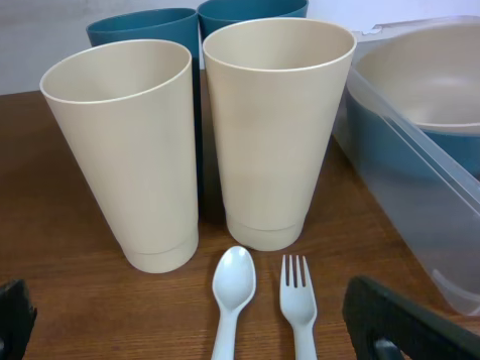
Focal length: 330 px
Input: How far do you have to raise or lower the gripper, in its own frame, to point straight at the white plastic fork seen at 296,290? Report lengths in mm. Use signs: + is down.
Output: 113
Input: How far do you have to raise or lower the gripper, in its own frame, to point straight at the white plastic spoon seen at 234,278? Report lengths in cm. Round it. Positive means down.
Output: 11
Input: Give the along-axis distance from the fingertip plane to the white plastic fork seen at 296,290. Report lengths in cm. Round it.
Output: 11
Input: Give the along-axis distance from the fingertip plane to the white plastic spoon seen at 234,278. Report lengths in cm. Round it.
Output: 13
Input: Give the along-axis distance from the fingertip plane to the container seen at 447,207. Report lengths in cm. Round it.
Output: 11
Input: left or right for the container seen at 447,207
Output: right
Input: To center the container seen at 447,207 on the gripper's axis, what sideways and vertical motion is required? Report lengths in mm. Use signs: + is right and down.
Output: [164, 35]
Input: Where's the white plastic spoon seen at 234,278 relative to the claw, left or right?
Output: right
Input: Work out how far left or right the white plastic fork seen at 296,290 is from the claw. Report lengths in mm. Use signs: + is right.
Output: 80
